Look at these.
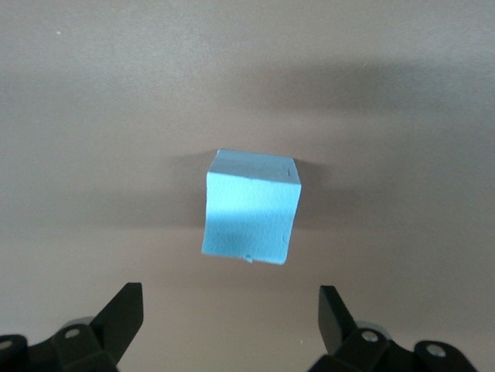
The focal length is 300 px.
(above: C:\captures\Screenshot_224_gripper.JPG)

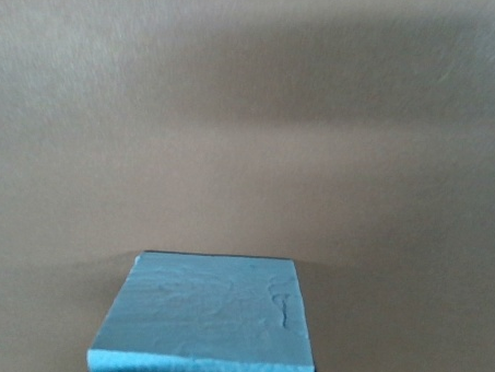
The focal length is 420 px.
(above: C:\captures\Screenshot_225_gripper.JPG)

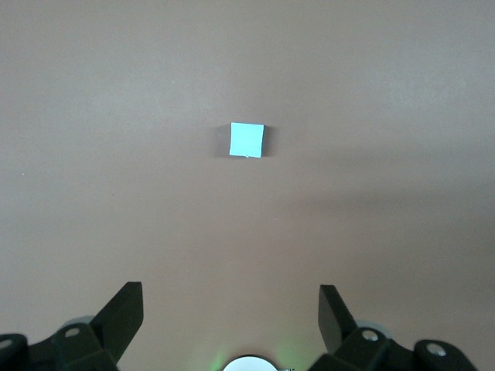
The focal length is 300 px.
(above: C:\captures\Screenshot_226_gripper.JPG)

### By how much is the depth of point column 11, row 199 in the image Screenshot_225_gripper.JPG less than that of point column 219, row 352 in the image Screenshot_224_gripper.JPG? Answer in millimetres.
161 millimetres

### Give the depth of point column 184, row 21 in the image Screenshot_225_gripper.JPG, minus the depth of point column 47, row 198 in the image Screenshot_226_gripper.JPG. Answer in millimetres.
-510 millimetres

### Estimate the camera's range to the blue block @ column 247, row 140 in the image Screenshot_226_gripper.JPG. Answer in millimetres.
564 millimetres

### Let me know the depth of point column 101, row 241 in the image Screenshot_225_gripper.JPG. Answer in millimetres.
159 millimetres

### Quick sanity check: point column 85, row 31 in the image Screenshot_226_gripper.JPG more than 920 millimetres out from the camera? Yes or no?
no

